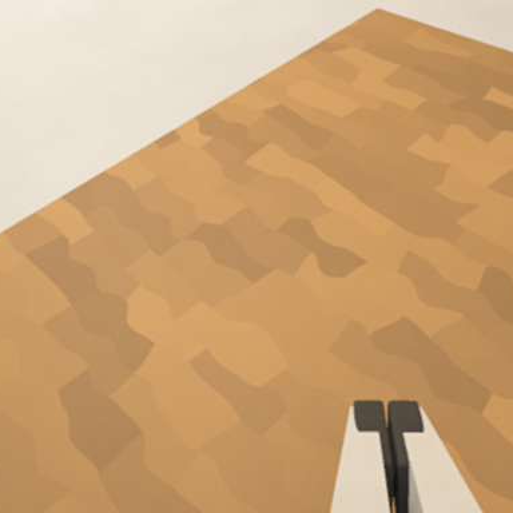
Is the tool tip left of the spot at pixel (173, 219)? Answer in JSON.
=> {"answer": false}
What distance lies between the spot at pixel (346, 72) and the tips of the gripper (cm)? Answer in JSON.
=> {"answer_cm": 21.7}
Is the spot at pixel (24, 422) left or right of the robot hand? Answer in JSON.
=> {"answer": "left"}
From the tips of the fingers, how far forward along the approach axis is the spot at pixel (173, 219) (cm)? Answer in JSON.
=> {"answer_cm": 10.1}
From the fingertips, how far forward (along the gripper axis) is the spot at pixel (24, 422) (cm)? Answer in JSON.
=> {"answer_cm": 3.2}
